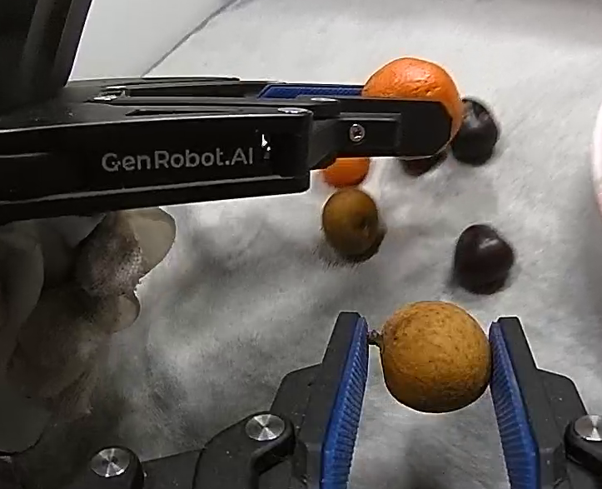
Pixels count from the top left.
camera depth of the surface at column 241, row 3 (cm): 48.3
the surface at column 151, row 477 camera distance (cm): 8.0
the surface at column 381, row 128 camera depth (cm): 14.1
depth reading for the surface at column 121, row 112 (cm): 10.7
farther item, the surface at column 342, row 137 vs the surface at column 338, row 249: surface at column 338, row 249
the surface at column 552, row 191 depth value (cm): 19.3
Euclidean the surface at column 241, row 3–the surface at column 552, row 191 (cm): 40.3
